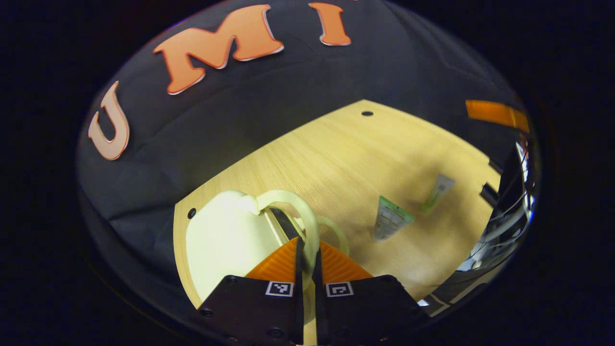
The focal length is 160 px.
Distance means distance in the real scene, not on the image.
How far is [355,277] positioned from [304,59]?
536 mm

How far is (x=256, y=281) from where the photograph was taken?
2.43 inches

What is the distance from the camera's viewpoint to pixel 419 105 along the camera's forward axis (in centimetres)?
50.5

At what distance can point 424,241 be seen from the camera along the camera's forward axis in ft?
0.621

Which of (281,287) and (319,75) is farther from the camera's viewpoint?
(319,75)

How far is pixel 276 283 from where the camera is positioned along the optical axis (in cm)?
6.3

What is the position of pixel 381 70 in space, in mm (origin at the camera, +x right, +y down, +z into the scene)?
(268, -429, 380)

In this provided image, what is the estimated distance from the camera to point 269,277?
7.3 cm

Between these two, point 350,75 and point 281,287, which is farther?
point 350,75

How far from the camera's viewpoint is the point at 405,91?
450 millimetres

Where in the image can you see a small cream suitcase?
[226,235]

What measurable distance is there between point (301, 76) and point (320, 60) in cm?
8.7

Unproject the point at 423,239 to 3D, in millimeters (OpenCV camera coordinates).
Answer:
(209, 128, 194)

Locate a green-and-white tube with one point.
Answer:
[389,223]

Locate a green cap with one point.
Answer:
[428,205]

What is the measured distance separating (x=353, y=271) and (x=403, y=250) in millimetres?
196

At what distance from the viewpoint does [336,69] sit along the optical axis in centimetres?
37.3

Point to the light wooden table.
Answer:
(346, 154)

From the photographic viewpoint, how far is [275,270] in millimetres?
81

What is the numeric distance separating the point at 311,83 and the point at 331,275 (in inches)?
20.42
